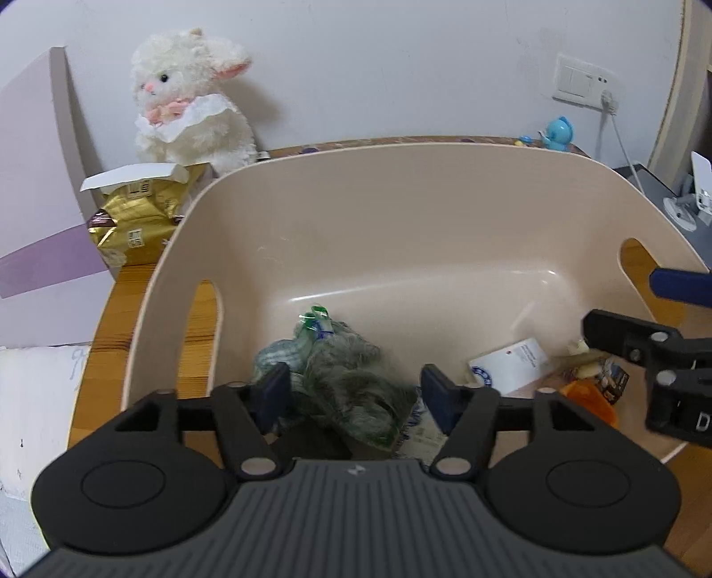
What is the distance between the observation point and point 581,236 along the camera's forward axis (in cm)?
23.5

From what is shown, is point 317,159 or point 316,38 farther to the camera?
point 316,38

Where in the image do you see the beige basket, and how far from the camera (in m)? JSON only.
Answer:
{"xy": [401, 187], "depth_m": 0.215}

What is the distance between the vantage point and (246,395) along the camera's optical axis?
0.333 feet

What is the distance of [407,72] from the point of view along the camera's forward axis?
0.415 metres

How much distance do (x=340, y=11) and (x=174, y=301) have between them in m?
0.435

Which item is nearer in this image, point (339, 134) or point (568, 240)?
point (568, 240)

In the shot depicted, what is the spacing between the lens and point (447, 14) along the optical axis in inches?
13.52

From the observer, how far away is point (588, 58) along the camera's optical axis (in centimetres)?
38.3

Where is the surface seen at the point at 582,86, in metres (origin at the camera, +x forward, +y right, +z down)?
(0.423, 0.419, -0.380)

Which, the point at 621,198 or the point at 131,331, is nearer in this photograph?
the point at 621,198

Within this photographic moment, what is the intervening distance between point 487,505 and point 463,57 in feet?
1.793

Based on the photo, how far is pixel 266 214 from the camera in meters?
0.211

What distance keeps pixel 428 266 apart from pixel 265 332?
0.139 meters

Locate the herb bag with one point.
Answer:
(352, 378)

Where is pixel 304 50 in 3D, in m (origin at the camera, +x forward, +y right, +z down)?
(0.371, -0.073, -0.333)

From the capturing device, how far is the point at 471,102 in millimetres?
459

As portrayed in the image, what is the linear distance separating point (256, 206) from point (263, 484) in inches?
7.15

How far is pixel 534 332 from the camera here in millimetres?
238
